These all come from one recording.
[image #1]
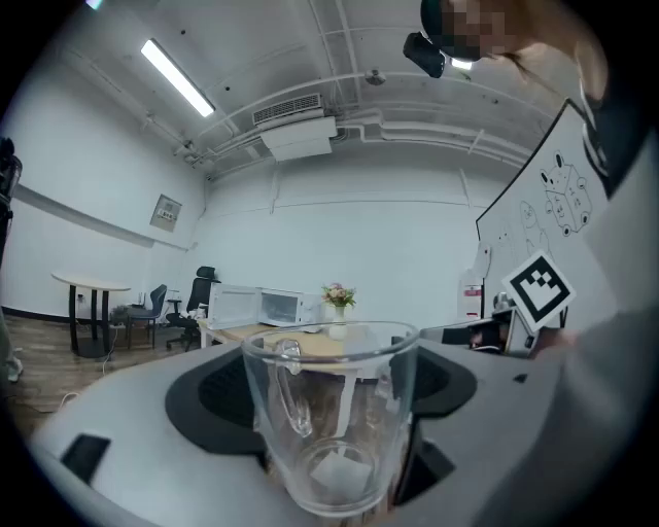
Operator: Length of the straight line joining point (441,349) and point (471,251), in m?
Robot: The vector from point (441,349) to point (471,251) has a length of 2.06 meters.
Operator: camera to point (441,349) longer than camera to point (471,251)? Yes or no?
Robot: no
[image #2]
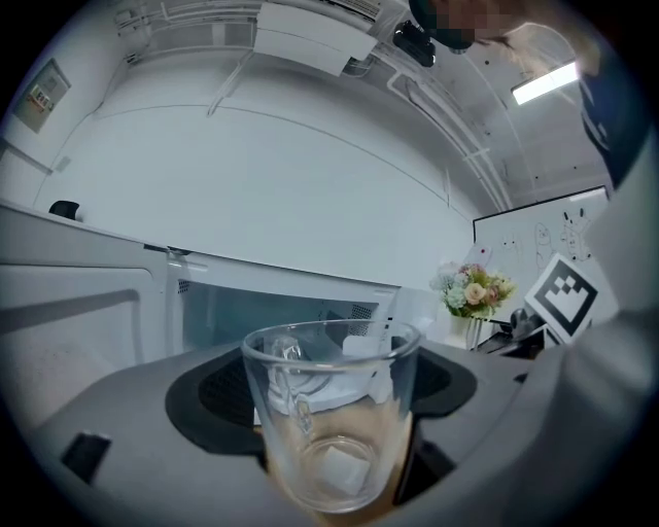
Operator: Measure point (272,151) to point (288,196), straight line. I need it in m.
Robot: The direct distance between point (272,151) and point (288,196) works out to 0.37 meters.
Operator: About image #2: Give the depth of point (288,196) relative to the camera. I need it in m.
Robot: Point (288,196) is at a depth of 0.94 meters.
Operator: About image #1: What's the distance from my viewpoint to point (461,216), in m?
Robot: Relative to the camera, point (461,216) sits at a depth of 1.49 meters.
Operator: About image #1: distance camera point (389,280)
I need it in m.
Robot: The camera's distance to point (389,280) comes out to 1.58 meters.
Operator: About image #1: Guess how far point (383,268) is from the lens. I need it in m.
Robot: The range from the camera to point (383,268) is 1.62 meters.
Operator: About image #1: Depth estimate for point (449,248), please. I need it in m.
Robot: The z-distance from the camera to point (449,248) is 1.48 meters.
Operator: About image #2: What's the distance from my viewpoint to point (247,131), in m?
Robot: In camera coordinates, point (247,131) has a depth of 0.84 meters.
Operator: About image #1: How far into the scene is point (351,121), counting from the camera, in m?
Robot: The camera is separated from point (351,121) by 1.44 meters.
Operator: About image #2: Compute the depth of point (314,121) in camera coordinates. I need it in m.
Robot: The depth at point (314,121) is 1.03 meters.
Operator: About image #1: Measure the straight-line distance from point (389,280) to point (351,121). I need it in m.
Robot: From point (389,280) to point (351,121) it is 1.89 meters.
